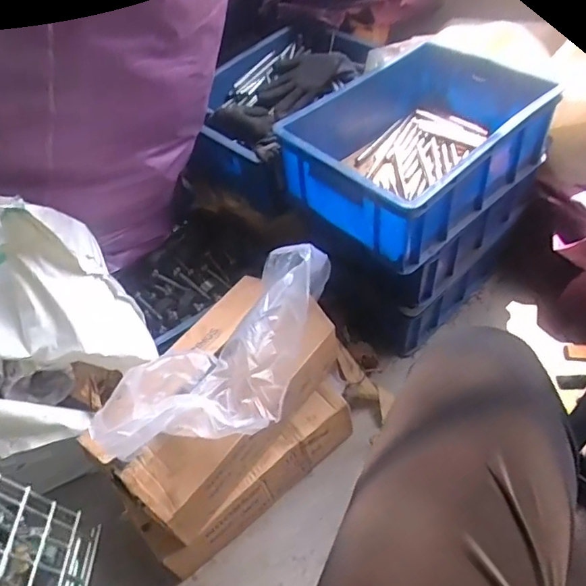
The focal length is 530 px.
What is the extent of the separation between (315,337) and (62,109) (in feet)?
1.60

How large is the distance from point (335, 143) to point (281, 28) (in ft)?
1.50

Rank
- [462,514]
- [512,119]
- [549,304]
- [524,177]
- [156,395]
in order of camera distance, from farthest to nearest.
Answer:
1. [549,304]
2. [524,177]
3. [512,119]
4. [156,395]
5. [462,514]

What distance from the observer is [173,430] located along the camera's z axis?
678 millimetres

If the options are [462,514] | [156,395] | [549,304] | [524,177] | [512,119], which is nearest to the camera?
[462,514]

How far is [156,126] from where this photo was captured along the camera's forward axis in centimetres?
81.1

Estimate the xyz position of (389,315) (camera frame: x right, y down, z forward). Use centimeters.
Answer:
(17.6, 4.1, 96.3)

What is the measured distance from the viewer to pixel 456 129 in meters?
1.00

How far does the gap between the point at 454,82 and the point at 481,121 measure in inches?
3.62

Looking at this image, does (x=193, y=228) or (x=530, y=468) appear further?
(x=193, y=228)

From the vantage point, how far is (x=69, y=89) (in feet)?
2.36

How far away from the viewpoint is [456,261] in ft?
3.21

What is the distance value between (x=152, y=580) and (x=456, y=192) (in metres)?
0.76

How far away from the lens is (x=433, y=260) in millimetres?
881

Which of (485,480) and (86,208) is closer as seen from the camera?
(485,480)

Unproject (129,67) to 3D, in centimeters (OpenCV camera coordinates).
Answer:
(-22.5, -31.0, 72.8)

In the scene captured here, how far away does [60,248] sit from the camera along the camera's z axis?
0.69 m

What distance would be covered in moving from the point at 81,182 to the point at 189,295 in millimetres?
331

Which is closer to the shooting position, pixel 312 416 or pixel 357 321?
pixel 312 416

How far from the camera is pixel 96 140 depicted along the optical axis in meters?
0.79

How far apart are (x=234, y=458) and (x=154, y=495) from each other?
0.12m

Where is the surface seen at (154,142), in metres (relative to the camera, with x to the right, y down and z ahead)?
(-0.217, -0.235, 0.831)

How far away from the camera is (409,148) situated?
0.99 meters
